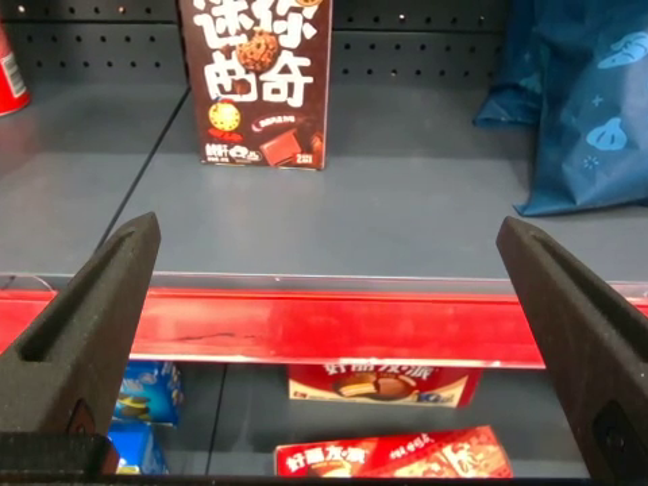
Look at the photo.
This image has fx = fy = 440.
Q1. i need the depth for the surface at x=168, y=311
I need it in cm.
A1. 22.8

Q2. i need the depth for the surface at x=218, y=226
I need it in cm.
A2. 27.2

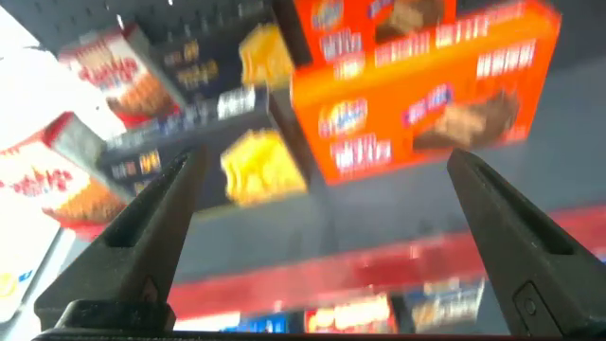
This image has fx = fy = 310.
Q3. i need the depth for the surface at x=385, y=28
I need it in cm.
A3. 37.6

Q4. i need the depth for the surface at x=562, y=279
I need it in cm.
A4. 6.9

